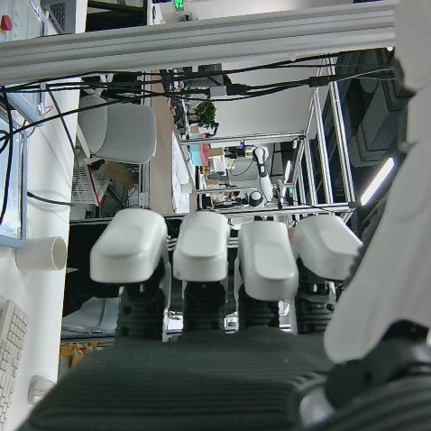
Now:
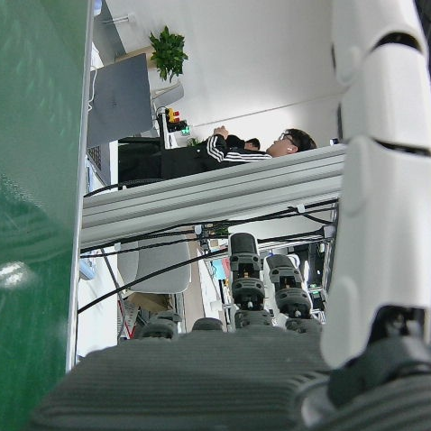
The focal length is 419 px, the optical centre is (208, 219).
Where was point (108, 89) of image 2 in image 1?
out of view
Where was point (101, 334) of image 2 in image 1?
[54, 182]
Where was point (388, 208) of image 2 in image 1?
moved
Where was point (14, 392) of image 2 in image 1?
out of view
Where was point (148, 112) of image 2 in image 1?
out of view
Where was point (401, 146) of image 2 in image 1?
moved
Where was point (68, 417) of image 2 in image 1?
on the gripper
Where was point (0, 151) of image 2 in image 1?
out of view
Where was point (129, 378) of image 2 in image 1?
on the gripper
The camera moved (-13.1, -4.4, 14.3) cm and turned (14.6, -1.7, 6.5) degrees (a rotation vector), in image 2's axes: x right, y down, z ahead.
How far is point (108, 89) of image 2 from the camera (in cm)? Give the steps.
Match in image 1: out of view, so can't triangulate
Depth by eye ≈ 126.9 cm
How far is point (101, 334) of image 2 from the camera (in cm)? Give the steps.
Match in image 1: (54, 182)
Lens distortion: small
Corrected for the turn = (54, 182) rotated by (-14.6, 1.7, -6.5) degrees = (69, 306)
Parallax in x = 69 − 101 = -32 px
Pixels from centre = 69 − 208 = -139 px
Depth = (focal length × move right − pixels from centre × move ahead) / parallax = (419 × (-13.1) − (-139) × 14.3) / (-32) = (-5488.9 − (-1987.7)) / (-32) = -3501.2 / (-32) = 109.4 cm
